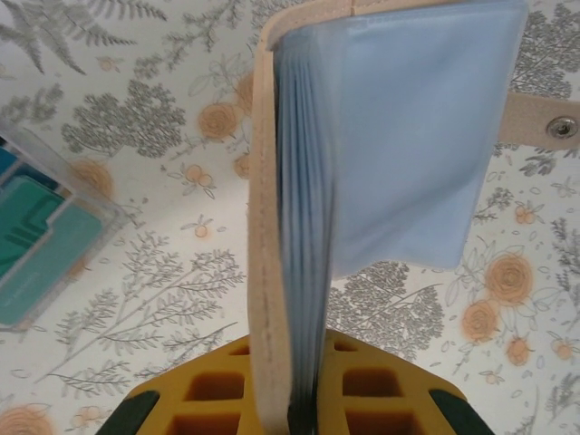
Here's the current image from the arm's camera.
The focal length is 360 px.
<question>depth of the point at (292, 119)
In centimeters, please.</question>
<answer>5.6 cm</answer>
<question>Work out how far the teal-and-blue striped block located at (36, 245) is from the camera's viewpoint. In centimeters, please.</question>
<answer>21.9 cm</answer>
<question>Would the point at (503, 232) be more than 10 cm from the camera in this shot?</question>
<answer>Yes</answer>
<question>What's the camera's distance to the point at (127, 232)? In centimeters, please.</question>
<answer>25.1 cm</answer>
